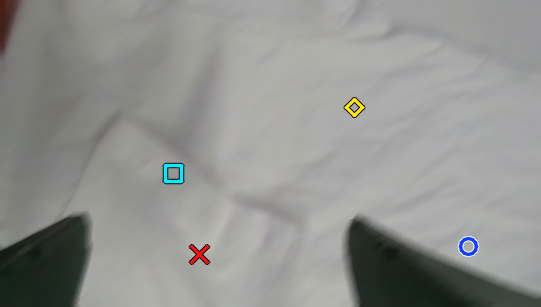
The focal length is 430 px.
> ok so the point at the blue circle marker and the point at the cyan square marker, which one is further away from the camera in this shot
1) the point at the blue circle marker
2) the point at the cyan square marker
1
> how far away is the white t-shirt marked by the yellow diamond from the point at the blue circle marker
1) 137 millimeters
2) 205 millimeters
1
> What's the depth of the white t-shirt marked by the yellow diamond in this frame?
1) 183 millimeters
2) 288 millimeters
2
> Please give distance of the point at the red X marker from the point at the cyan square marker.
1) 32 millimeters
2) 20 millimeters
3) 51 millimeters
3
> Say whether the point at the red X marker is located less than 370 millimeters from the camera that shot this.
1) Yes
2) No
1
